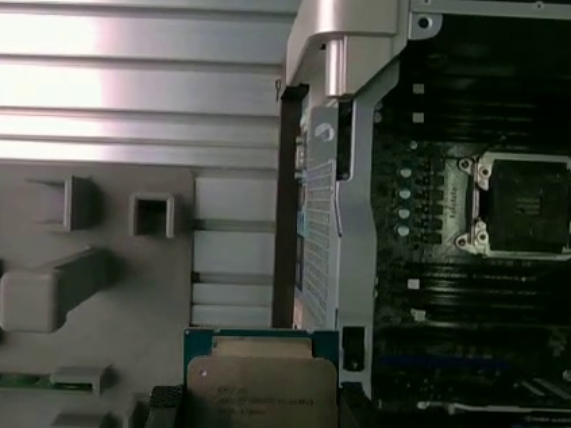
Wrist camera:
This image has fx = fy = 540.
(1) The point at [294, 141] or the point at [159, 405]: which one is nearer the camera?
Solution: the point at [159, 405]
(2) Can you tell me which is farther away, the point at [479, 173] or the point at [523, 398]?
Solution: the point at [479, 173]
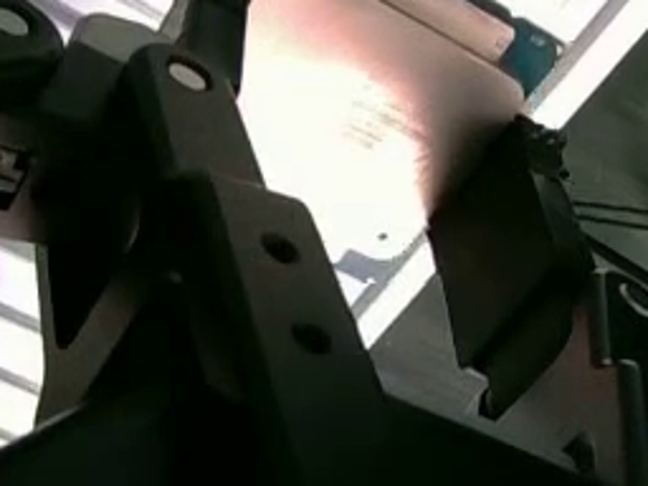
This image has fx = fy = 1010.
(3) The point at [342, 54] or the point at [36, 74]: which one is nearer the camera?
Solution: the point at [36, 74]
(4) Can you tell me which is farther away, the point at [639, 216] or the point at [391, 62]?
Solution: the point at [639, 216]
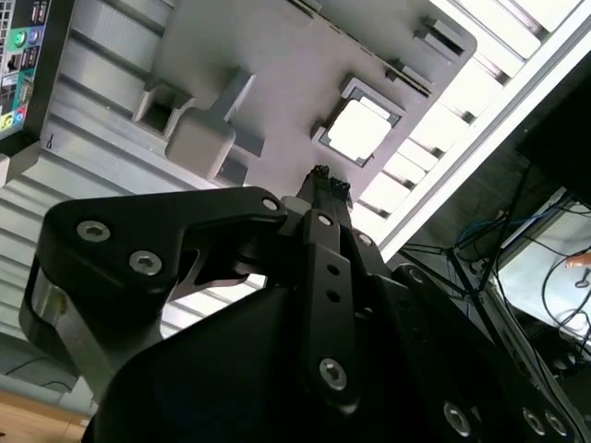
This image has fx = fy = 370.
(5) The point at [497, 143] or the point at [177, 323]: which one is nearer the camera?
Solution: the point at [497, 143]
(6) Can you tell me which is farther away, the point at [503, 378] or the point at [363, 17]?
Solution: the point at [363, 17]
